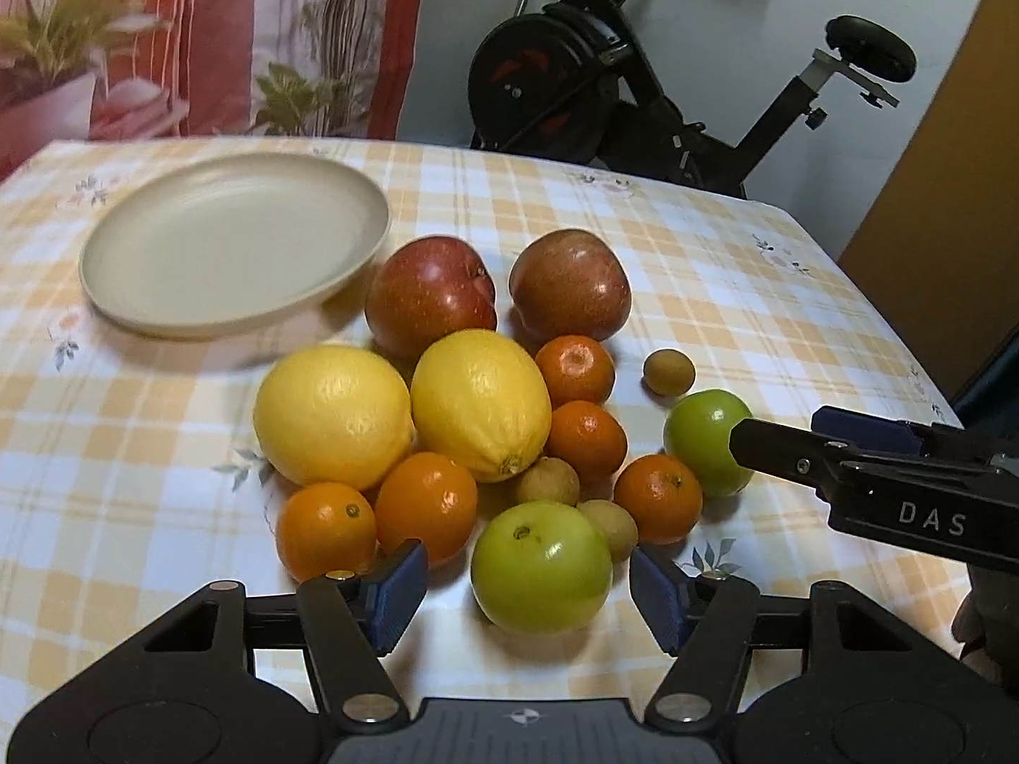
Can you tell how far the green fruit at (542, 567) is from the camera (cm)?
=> ~14.7 centimeters
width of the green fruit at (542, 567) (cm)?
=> ~4.3 centimeters
